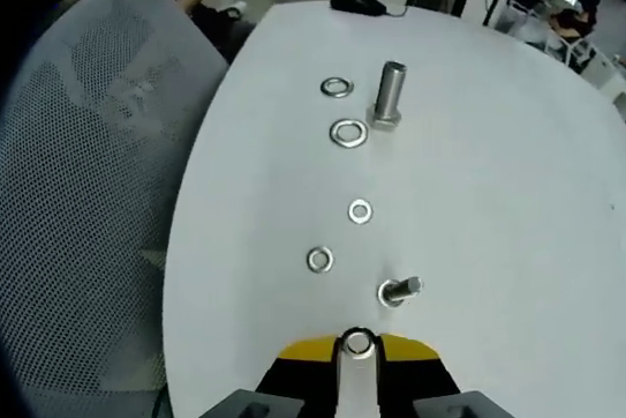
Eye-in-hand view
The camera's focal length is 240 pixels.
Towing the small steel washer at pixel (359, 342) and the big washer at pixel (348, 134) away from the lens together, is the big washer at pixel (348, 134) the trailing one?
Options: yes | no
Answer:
no
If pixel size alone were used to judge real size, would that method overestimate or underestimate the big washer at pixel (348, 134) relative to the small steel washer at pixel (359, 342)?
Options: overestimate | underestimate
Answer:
underestimate
